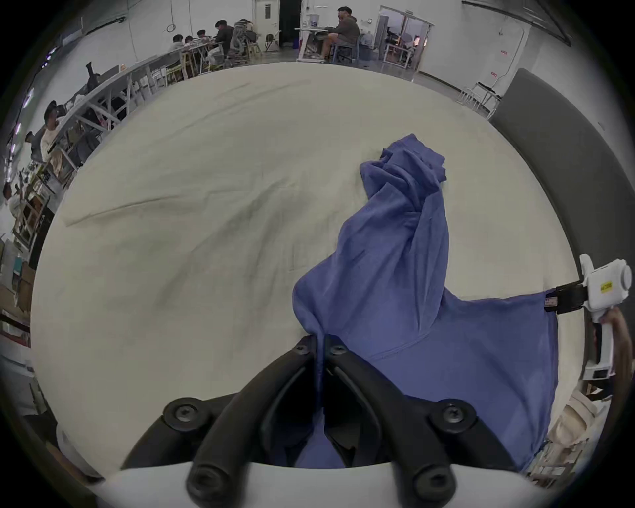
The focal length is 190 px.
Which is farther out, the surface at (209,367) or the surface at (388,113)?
the surface at (388,113)
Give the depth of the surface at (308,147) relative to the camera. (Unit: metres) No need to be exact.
~0.25 metres
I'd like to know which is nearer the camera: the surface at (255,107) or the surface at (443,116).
the surface at (255,107)
